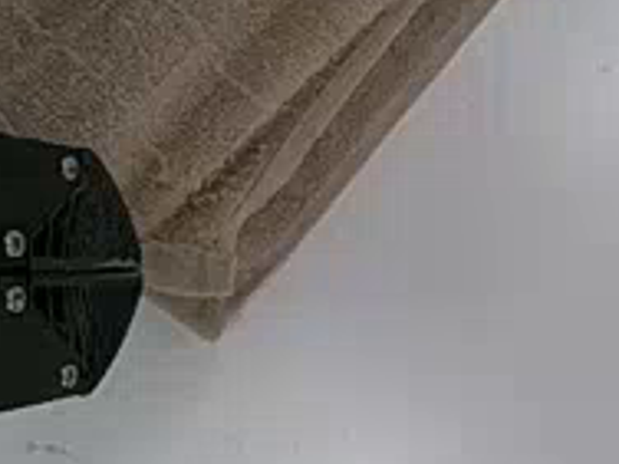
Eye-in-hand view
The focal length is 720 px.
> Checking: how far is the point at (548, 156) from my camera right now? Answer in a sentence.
The point at (548, 156) has a depth from the camera of 33.9cm.
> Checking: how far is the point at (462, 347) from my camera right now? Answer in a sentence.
The point at (462, 347) has a depth from the camera of 33.1cm.
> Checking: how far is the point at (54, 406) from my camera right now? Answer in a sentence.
The point at (54, 406) has a depth from the camera of 26.9cm.
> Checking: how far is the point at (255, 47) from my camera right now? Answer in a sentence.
The point at (255, 47) has a depth from the camera of 23.6cm.
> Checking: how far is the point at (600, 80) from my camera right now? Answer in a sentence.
The point at (600, 80) has a depth from the camera of 34.7cm.
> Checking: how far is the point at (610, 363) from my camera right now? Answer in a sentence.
The point at (610, 363) has a depth from the camera of 36.5cm.
